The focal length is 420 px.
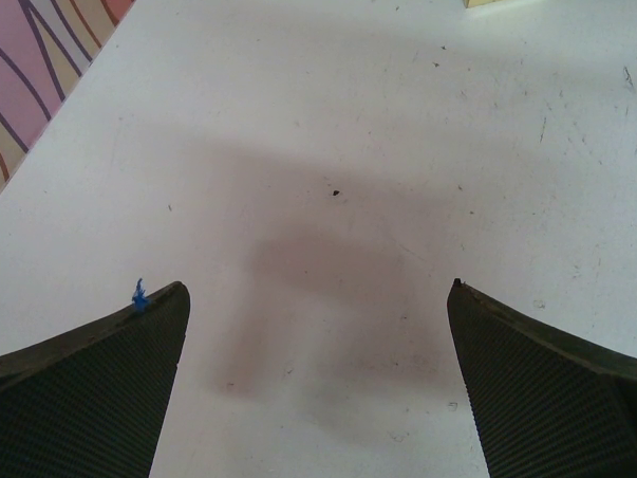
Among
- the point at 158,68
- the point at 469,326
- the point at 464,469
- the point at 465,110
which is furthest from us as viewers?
the point at 158,68

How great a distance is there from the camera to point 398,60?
238mm

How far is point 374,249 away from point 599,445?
13.5cm

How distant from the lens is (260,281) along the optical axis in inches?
7.86

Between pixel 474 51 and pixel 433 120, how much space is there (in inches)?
2.10

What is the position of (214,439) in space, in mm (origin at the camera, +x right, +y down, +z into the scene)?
(-44, 86, 176)

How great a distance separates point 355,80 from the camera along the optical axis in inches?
9.32

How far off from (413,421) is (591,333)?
0.085 meters

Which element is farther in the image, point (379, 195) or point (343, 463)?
point (379, 195)

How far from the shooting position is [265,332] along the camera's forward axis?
190 mm

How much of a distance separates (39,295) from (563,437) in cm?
23.1

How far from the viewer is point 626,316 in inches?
6.87

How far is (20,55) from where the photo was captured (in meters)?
0.285

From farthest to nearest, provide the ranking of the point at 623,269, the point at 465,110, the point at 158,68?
the point at 158,68, the point at 465,110, the point at 623,269

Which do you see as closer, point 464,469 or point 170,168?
point 464,469

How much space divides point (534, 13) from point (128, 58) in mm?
249

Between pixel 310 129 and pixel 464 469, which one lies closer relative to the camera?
pixel 464 469

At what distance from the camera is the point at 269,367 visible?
0.184 meters

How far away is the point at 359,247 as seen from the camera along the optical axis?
200 mm

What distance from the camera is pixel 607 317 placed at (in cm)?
17.5

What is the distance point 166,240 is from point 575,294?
0.643 feet

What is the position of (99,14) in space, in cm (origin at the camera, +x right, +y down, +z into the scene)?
(-17.4, -17.9, 33.0)

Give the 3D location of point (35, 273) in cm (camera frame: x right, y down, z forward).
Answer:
(-14.8, 1.8, 21.6)
